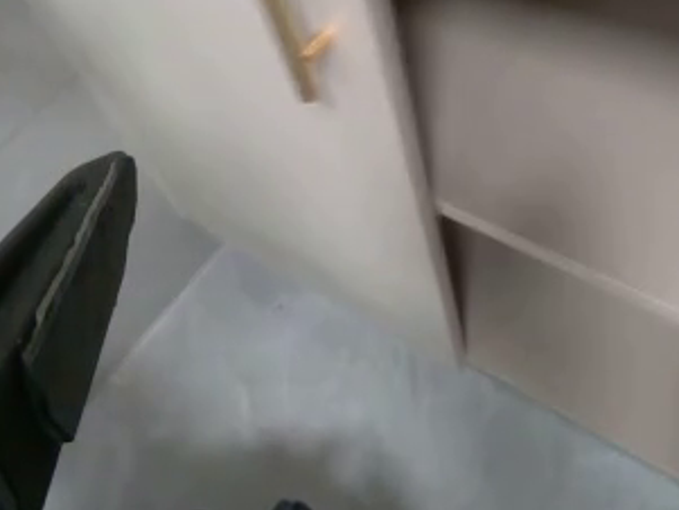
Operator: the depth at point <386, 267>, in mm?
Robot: about 684 mm
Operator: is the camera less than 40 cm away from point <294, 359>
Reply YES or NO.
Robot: NO
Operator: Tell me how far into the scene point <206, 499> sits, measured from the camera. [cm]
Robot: about 93.5 cm
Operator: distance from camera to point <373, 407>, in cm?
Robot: about 94.2 cm
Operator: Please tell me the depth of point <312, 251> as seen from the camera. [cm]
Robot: about 78.1 cm
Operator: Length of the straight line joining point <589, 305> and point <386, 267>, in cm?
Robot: about 25.4 cm
